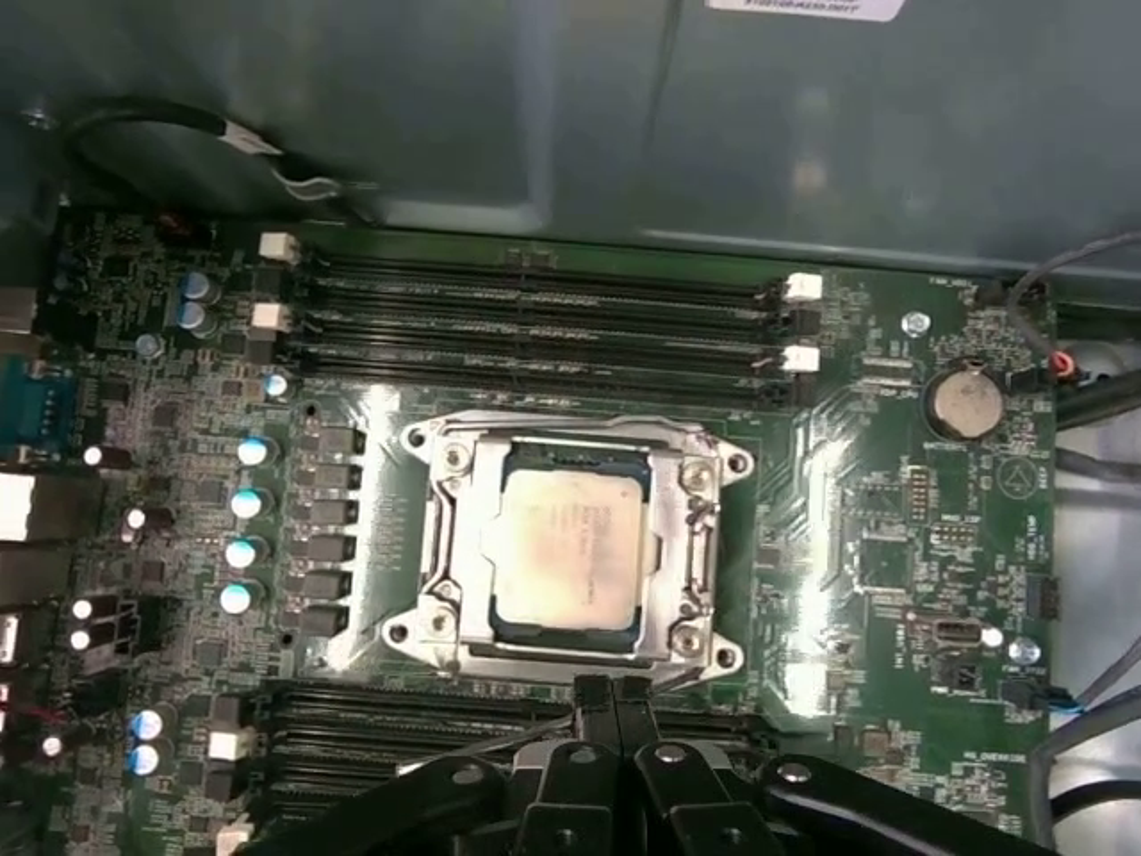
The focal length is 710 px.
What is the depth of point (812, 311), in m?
0.195
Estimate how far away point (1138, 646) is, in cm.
16.4
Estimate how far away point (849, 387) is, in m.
0.211
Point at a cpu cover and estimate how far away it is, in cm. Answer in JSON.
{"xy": [460, 537], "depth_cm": 20.0}
